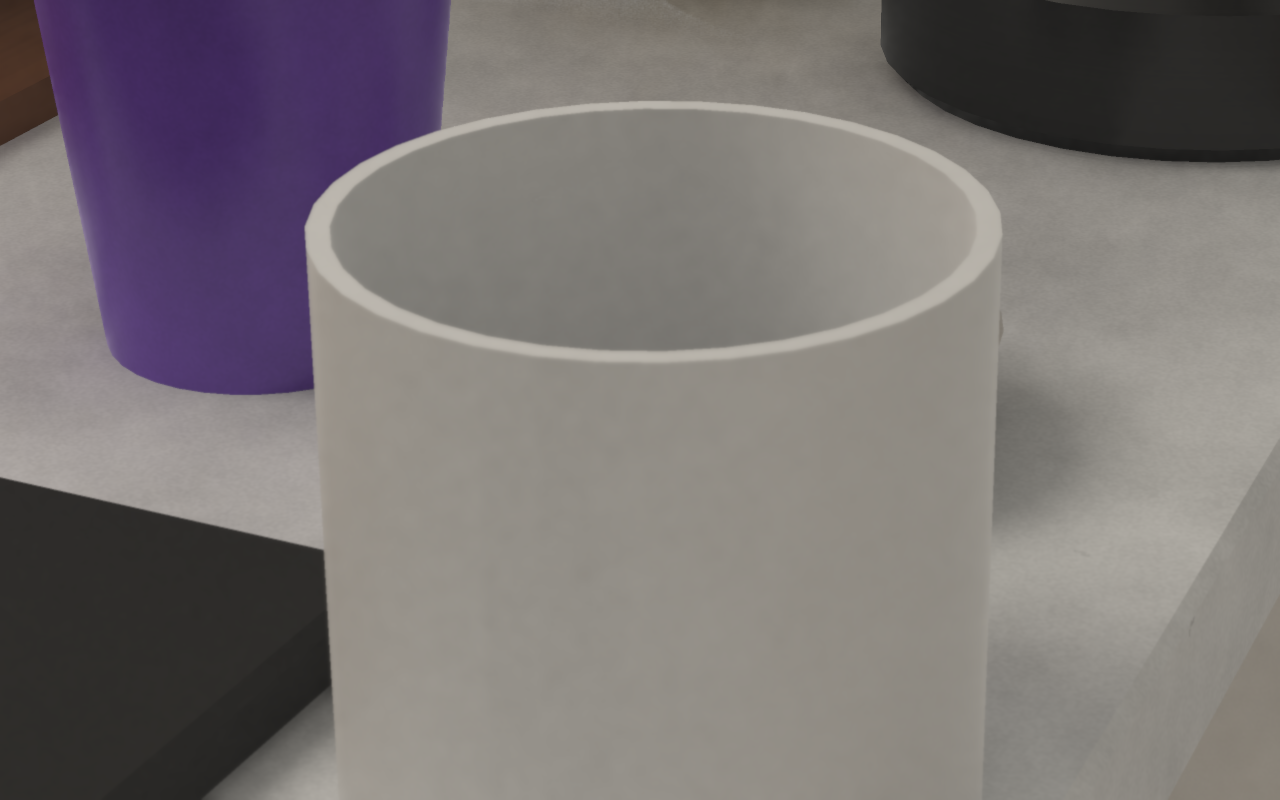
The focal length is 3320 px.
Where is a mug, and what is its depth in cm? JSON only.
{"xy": [657, 488], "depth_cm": 37.4}
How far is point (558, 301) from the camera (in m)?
0.45
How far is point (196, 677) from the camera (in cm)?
44.2
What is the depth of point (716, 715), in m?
0.39
